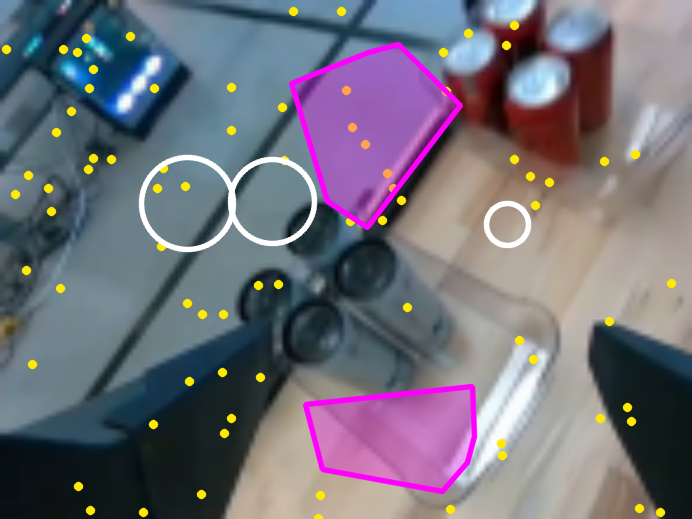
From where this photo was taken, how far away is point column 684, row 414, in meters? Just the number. 0.07
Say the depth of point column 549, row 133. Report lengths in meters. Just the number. 0.42
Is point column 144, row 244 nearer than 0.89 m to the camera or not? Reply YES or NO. NO
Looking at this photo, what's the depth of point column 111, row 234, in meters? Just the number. 2.30
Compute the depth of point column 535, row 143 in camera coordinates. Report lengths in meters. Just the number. 0.44
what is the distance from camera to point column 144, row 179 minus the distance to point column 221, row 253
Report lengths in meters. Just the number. 0.45
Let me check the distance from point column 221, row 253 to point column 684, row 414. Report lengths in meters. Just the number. 1.92
